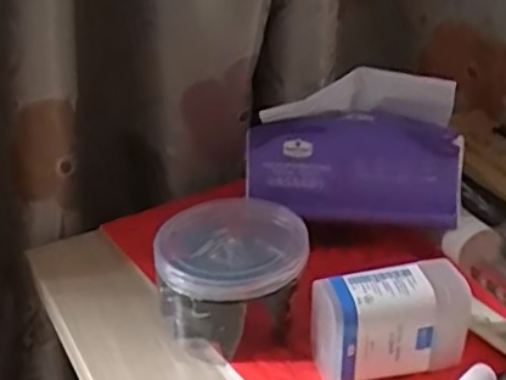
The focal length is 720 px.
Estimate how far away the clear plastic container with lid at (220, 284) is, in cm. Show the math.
Edges: (230, 198), (230, 360)
True size ≈ 10.5 cm
Size in pixels = 360 - 198 = 162 px
Depth = focal length · true size / size in pixels = 720 · 10.5 / 162 = 46.7 cm
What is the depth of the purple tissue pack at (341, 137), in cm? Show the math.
Edges: (246, 147), (463, 147)
True size ≈ 15.9 cm
Size in pixels = 463 - 246 = 217 px
Depth = focal length · true size / size in pixels = 720 · 15.9 / 217 = 52.8 cm
